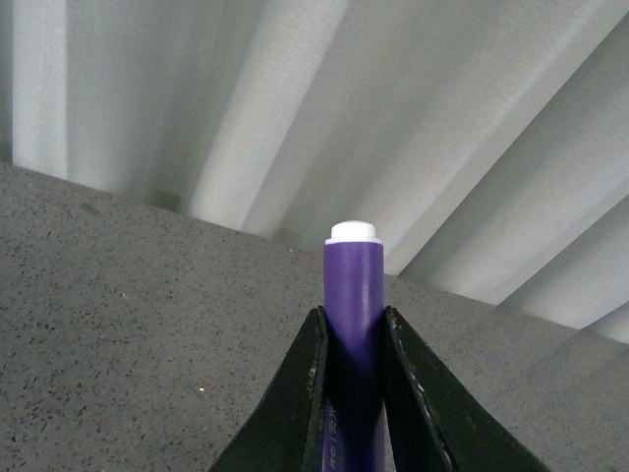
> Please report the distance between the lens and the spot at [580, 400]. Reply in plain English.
Around 438 millimetres.
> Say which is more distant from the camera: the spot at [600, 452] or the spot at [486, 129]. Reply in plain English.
My answer is the spot at [600, 452].
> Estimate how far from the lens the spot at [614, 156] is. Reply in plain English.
Estimated at 364 millimetres.
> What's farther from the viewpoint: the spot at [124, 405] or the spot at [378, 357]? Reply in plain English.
The spot at [124, 405] is the farther one.
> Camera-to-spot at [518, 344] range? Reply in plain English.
I'd say 460 millimetres.
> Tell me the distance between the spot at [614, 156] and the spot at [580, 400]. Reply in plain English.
The distance is about 270 millimetres.
